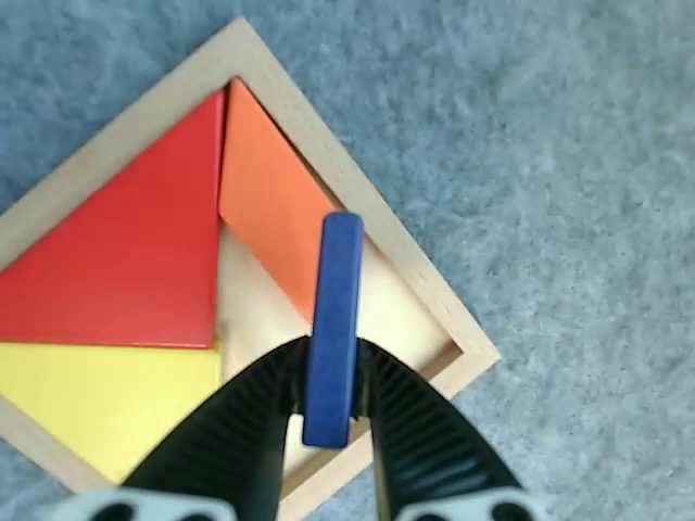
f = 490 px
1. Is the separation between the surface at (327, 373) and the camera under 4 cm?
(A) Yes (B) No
(B) No
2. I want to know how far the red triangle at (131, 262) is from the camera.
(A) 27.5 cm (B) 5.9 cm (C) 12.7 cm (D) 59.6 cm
(C) 12.7 cm
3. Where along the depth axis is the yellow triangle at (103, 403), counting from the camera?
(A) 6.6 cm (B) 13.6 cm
(B) 13.6 cm
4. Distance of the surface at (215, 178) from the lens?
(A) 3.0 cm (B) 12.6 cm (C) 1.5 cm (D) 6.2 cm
(B) 12.6 cm
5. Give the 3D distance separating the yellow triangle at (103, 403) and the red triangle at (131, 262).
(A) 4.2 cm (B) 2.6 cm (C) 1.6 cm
(A) 4.2 cm
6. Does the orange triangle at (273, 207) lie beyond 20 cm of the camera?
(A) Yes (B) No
(B) No
